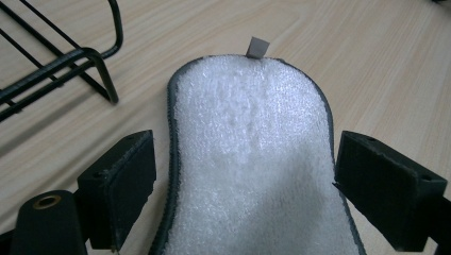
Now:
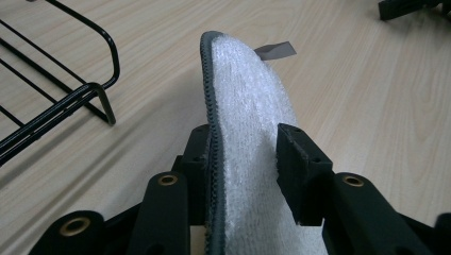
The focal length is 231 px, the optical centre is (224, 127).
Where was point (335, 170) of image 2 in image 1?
hidden
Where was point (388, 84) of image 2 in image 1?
[443, 75]
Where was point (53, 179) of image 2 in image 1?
[44, 161]
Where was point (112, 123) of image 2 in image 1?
[114, 102]
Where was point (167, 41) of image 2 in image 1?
[184, 15]
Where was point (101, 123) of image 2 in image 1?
[103, 102]
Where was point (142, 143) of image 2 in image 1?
[147, 127]
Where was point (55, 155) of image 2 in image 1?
[49, 135]
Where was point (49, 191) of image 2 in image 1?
[38, 175]
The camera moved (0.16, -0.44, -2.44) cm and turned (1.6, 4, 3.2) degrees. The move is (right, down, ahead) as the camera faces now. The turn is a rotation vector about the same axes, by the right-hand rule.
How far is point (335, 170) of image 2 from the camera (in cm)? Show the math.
Same point in image 1: hidden, so can't triangulate
Depth ≈ 16.7 cm
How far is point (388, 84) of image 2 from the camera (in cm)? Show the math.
Same point in image 1: (443, 75)
Lens distortion: small
Corrected for the turn = (443, 75) rotated by (-1.6, -4, -3.2) degrees = (410, 74)
Disparity in x = 410 - 388 = 22 px
Pixels from centre = 410 - 224 = 186 px
Depth = (focal length · move right - pixels from centre · move ahead) / disparity = (231 · 0.16 - 186 · (-2.44)) / 22 = (36.96 - (-453.84)) / 22 = 490.8 / 22 = 22.3 cm
